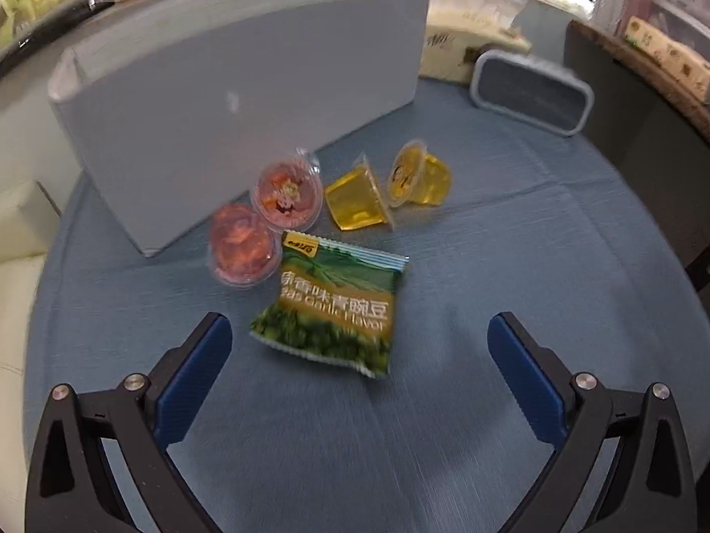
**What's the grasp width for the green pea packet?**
around 56mm

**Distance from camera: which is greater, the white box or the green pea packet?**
the white box

